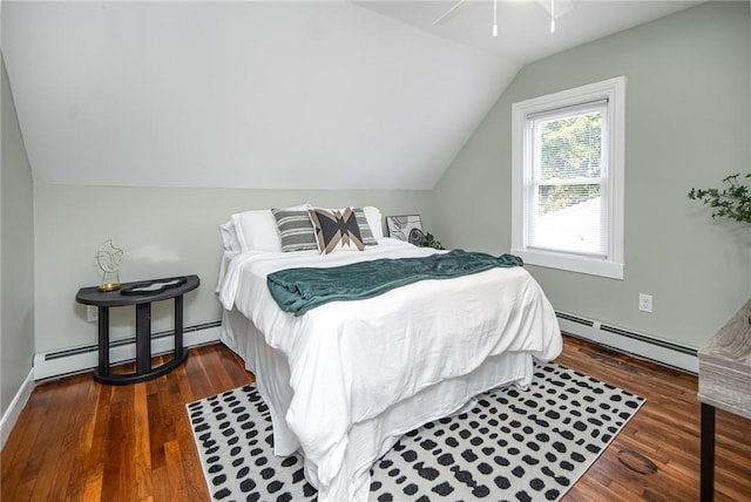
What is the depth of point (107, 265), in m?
2.674
